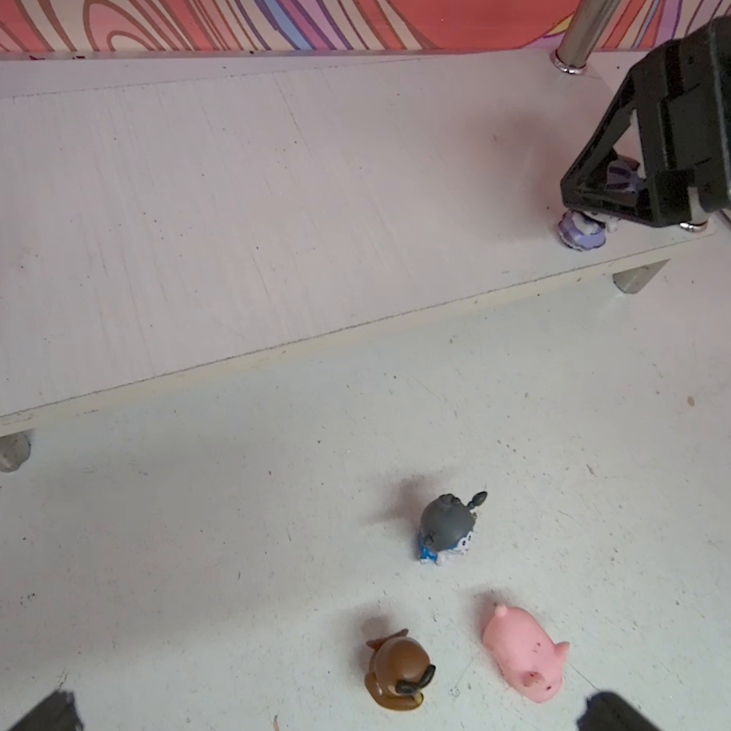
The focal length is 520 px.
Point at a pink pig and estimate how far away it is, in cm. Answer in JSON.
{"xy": [530, 660], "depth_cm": 26.8}
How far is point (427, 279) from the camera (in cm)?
30.5
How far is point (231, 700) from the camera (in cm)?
26.1
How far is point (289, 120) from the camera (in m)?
0.341
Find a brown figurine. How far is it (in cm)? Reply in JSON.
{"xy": [400, 669], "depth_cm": 24.0}
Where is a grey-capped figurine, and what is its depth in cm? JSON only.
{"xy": [447, 521], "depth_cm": 27.4}
